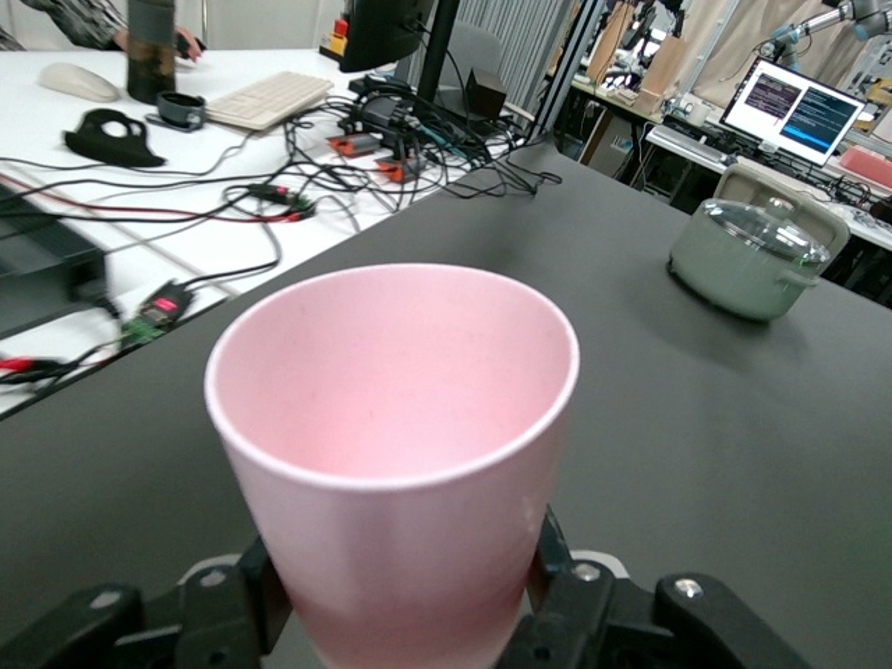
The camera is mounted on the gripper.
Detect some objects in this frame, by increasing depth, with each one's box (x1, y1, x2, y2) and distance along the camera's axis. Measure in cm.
1. black plastic part: [63, 109, 166, 167], 71.4 cm
2. white computer mouse: [38, 63, 120, 102], 85.5 cm
3. dark bottle: [127, 0, 176, 105], 87.4 cm
4. green pot with lid: [670, 198, 831, 321], 92.2 cm
5. computer monitor: [340, 0, 433, 72], 96.9 cm
6. white keyboard: [206, 71, 333, 131], 102.1 cm
7. gray chair: [714, 163, 850, 259], 171.8 cm
8. computer monitor: [721, 59, 864, 166], 250.4 cm

